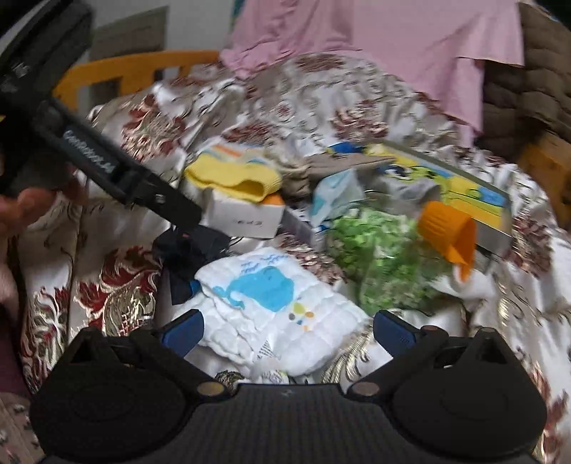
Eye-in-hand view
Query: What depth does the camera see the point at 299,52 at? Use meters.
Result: ~0.902 m
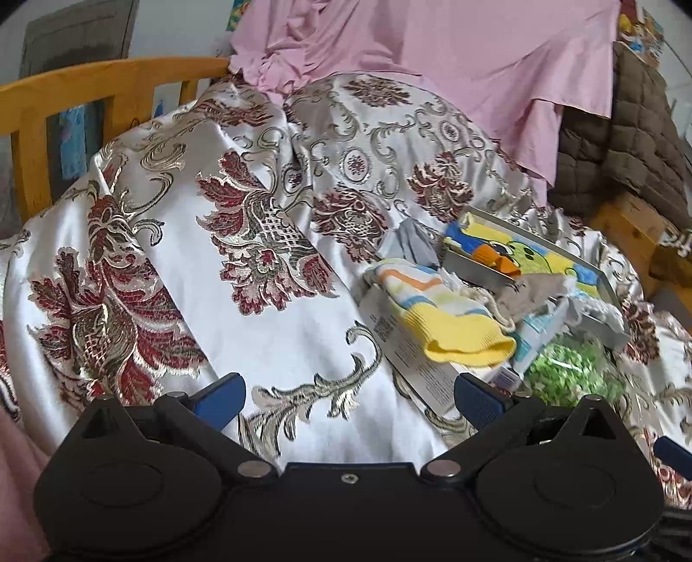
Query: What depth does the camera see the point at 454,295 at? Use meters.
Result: ~0.281 m
